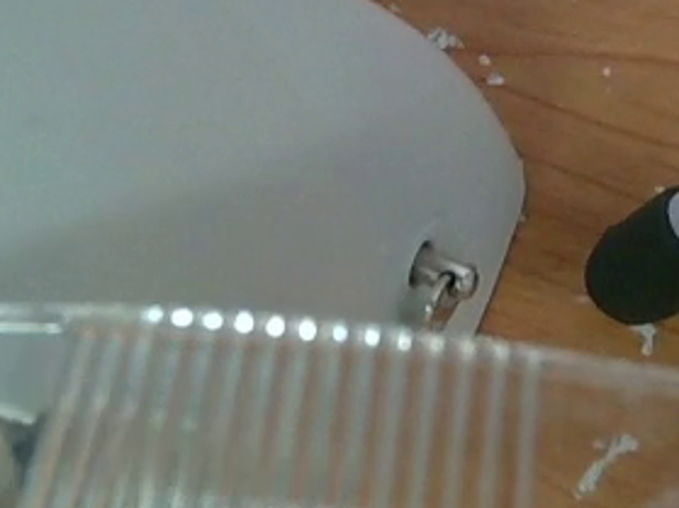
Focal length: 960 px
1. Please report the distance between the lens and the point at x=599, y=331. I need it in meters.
The point at x=599, y=331 sits about 0.186 meters away.
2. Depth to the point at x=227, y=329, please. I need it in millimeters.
The point at x=227, y=329 sits about 63 millimeters away.
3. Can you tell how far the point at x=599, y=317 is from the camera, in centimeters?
It's 18.6 centimeters away.
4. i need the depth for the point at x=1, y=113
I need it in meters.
Maybe 0.092 meters.
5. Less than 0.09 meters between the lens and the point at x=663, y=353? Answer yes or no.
no
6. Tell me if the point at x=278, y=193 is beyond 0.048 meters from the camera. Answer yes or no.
yes
